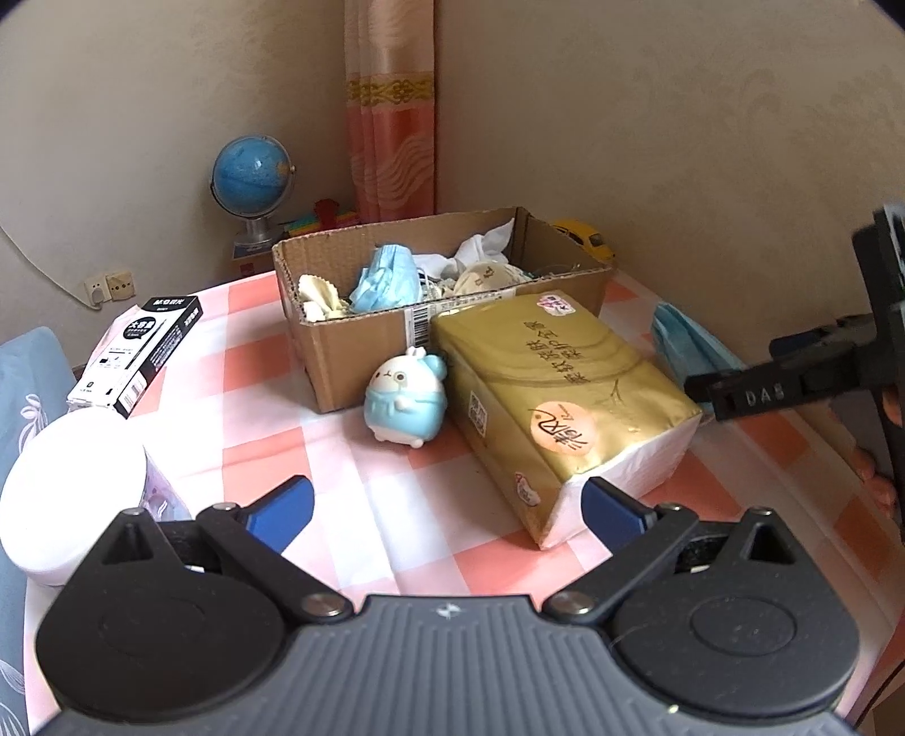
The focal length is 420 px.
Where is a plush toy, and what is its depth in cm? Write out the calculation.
Position in the image: (403, 397)
Edges: (397, 442), (416, 348)
Size in the image = sqrt((416 - 397)^2 + (442 - 348)^2) = 96 px
Actual size: about 5.4 cm
Depth = focal length * actual size / size in the image = 420 * 5.4 / 96 = 23.6 cm
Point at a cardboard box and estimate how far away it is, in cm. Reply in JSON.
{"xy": [117, 376], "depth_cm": 26.0}
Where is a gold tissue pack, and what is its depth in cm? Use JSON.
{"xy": [554, 402], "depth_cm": 18.7}
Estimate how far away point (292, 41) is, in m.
0.790
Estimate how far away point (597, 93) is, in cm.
37.9
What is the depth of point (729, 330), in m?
0.328
